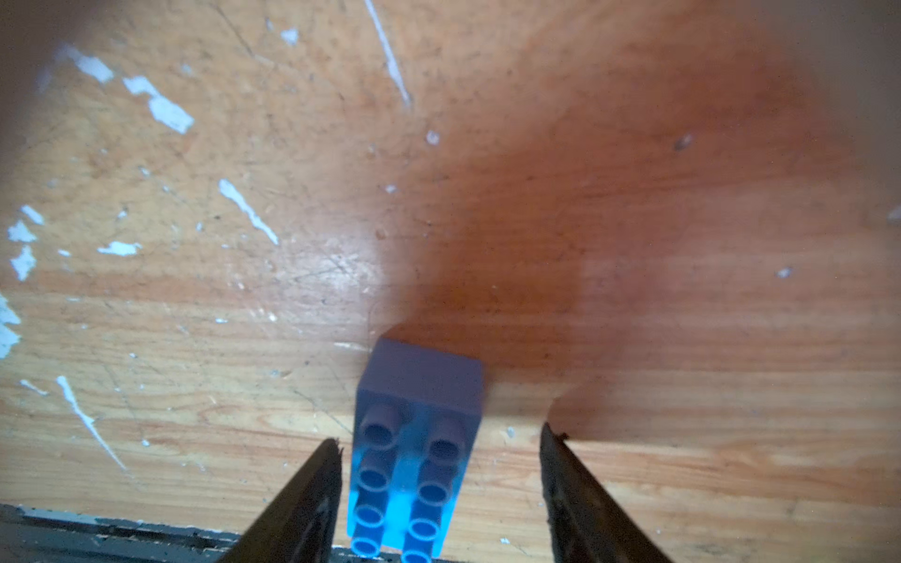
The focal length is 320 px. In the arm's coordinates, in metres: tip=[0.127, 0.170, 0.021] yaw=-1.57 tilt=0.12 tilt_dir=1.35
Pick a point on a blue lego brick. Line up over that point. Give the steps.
Blue lego brick: pixel (417, 419)
Where the gripper would land: (444, 456)
Gap right in the picture ≈ -0.005 m
Gap up in the picture ≈ 0.023 m
Picture right, in the arm's axes = (cos(yaw), sin(yaw)) = (cos(-1.57), sin(-1.57)) = (0.001, -1.000)
Picture up, in the arm's axes = (-sin(yaw), cos(yaw)) = (1.000, 0.001)
Move = gap right × picture right + gap up × picture up = -0.005 × (0.001, -1.000) + 0.023 × (1.000, 0.001) = (0.023, 0.005) m
Target = tip + move = (0.127, 0.170) + (0.023, 0.005) = (0.150, 0.175) m
Length of the move = √(0.023² + 0.005²) = 0.024 m
Lined up already (within 0.02 m)? 0.024 ≥ 0.02, so no
